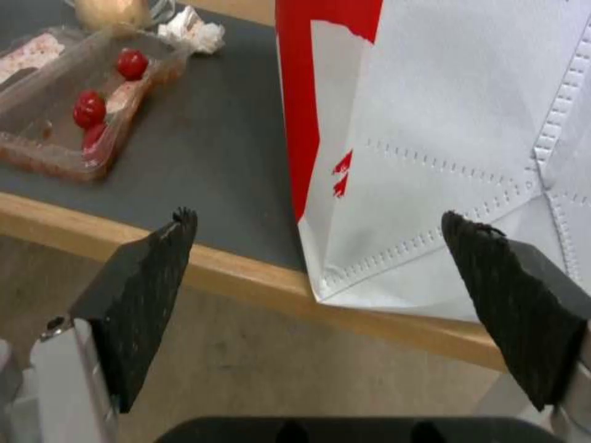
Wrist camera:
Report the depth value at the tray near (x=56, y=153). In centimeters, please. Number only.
22.7
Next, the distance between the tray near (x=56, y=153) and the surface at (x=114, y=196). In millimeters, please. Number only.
45
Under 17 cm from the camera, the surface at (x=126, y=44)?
nope
